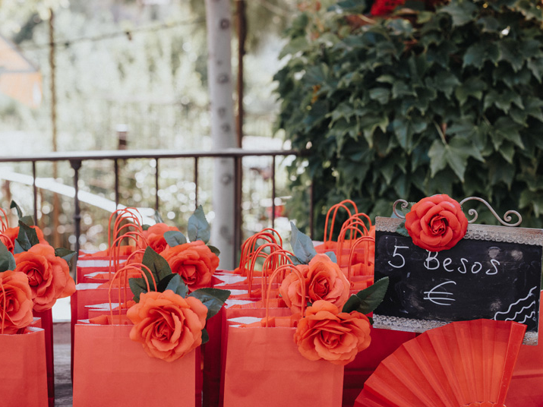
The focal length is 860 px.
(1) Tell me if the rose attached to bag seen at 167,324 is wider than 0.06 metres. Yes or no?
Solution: Yes.
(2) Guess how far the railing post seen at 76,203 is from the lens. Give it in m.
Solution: 2.50 metres from the camera.
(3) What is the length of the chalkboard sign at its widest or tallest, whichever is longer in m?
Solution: Looks like 0.26 metres.
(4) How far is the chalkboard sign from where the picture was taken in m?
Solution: It's about 1.40 metres away.
